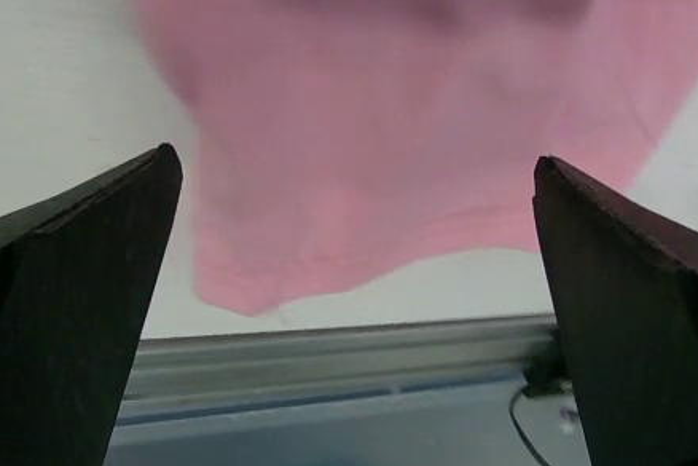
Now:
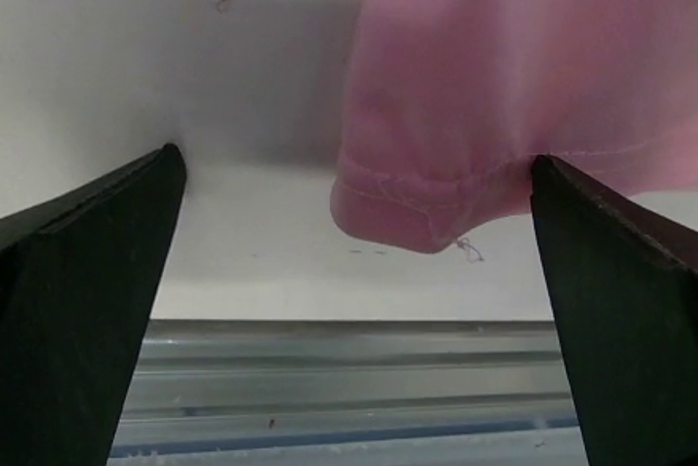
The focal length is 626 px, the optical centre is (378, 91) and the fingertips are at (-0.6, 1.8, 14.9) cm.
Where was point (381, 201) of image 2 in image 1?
[220, 281]
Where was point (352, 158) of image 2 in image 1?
[200, 255]
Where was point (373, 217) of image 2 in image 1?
[219, 290]
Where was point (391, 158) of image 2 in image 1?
[224, 258]
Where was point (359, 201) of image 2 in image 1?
[208, 282]
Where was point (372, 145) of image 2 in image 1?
[212, 249]
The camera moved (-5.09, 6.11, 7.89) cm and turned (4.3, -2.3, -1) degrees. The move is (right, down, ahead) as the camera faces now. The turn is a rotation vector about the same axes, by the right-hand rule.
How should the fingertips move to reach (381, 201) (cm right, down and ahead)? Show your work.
In image 1: (220, 281)
Lens distortion: small
With the camera's turn undone = (220, 281) rotated by (-4.3, 2.3, 1) degrees = (239, 329)
Shift in x = 239 - 381 = -142 px
Pixels from centre = 239 - 378 = -139 px
Depth = (focal length * move right - pixels from centre * move ahead) / shift = (626 * (-5.09) - (-139) * 7.89) / (-142) = (-3186.34 - (-1096.71)) / (-142) = -2089.63 / (-142) = 14.7 cm
Right of the camera = (x - centre x) * depth / focal length = (381 - 378) * 14.7 / 626 = 0.1 cm
Down from the camera = (y - centre y) * depth / focal length = (201 - 91) * 14.7 / 626 = 2.6 cm
Offset = (right, down, depth) - fingertips = (0.1, 2.6, 14.7) - (-0.6, 1.8, 14.9) = (0.7, 0.8, -0.2) cm
Would the fingertips close on that exact spot? yes
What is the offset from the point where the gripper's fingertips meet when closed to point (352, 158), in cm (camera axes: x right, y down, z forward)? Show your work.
In image 1: (200, 255)
Lens distortion: small
With the camera's turn undone = (200, 255) rotated by (-4.3, 2.3, 1) degrees = (220, 301)
Shift in y = 301 - 158 = 143 px
Pixels from centre = 301 - 91 = 210 px
Depth = (focal length * move down - pixels from centre * move ahead) / shift = (626 * 6.11 - 210 * 7.89) / 143 = (3824.86 - 1656.9) / 143 = 2167.96 / 143 = 15.2 cm
Right of the camera = (x - centre x) * depth / focal length = (352 - 378) * 15.2 / 626 = -0.6 cm
Down from the camera = (y - centre y) * depth / focal length = (158 - 91) * 15.2 / 626 = 1.6 cm
Offset = (right, down, depth) - fingertips = (-0.6, 1.6, 15.2) - (-0.6, 1.8, 14.9) = (0.0, -0.2, 0.3) cm
Would the fingertips close on that exact spot? yes
